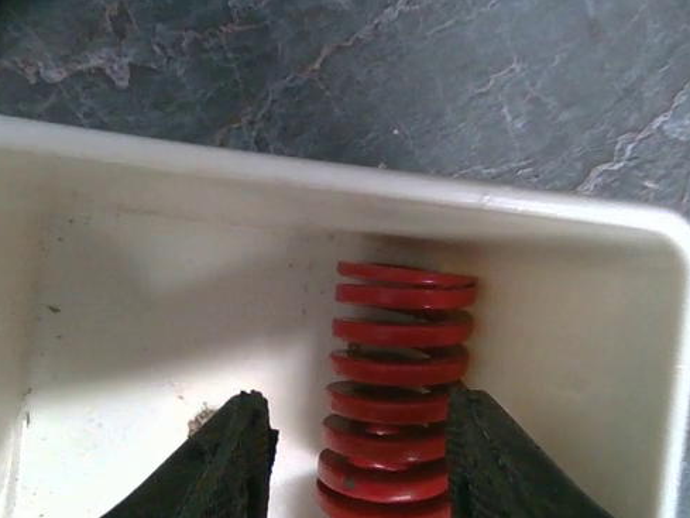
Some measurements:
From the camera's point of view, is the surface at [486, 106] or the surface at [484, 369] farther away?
It's the surface at [486, 106].
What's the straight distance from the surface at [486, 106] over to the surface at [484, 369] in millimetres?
66 mm
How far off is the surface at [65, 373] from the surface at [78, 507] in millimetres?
Somewhere around 30 mm.
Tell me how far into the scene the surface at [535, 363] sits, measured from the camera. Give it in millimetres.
Somewhere near 95 mm.
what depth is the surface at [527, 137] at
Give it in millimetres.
Around 139 mm.
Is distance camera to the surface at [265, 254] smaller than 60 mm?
No.
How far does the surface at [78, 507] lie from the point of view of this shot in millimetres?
It's about 121 mm away.
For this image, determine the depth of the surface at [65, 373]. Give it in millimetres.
It's about 119 mm away.
